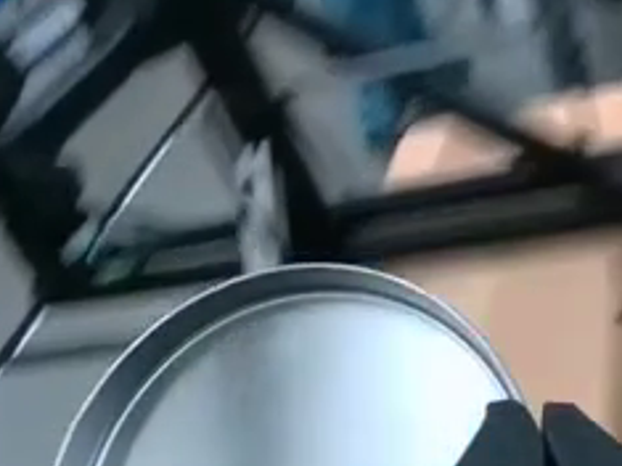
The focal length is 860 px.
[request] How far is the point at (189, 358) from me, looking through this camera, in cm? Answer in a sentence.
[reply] The z-distance from the camera to the point at (189, 358) is 12.6 centimeters.
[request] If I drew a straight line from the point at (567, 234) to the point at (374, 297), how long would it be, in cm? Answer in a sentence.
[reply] A straight line from the point at (567, 234) to the point at (374, 297) would be 47.3 centimeters long.
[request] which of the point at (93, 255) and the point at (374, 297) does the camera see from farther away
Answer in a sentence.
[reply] Of the point at (93, 255) and the point at (374, 297), the more remote from the camera is the point at (93, 255).
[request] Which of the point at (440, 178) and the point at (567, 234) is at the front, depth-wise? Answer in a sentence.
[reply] Comparing the point at (440, 178) and the point at (567, 234), the smaller distance from the camera belongs to the point at (567, 234).
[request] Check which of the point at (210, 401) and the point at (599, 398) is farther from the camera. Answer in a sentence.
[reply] Ranking the point at (210, 401) and the point at (599, 398) by depth, the farther comes out as the point at (599, 398).
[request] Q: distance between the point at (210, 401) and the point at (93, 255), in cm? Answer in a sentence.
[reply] distance from the point at (210, 401) to the point at (93, 255) is roughly 65.8 centimeters
